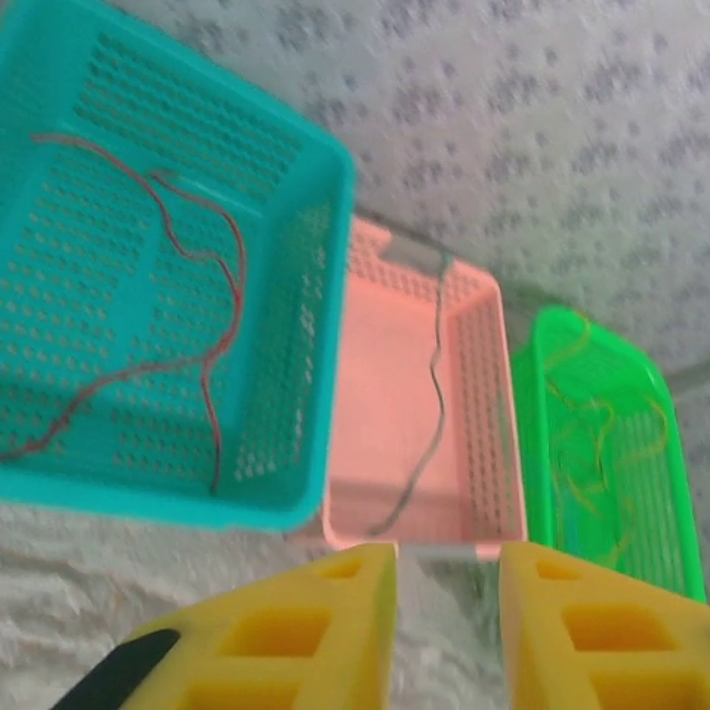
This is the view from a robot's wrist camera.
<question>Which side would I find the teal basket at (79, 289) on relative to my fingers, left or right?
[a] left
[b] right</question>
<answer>a</answer>
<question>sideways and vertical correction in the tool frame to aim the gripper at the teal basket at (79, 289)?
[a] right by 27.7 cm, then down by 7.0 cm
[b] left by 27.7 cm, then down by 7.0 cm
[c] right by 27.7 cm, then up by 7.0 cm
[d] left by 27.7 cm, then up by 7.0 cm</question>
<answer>b</answer>
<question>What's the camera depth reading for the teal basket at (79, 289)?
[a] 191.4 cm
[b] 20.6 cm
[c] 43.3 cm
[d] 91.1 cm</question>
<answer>c</answer>
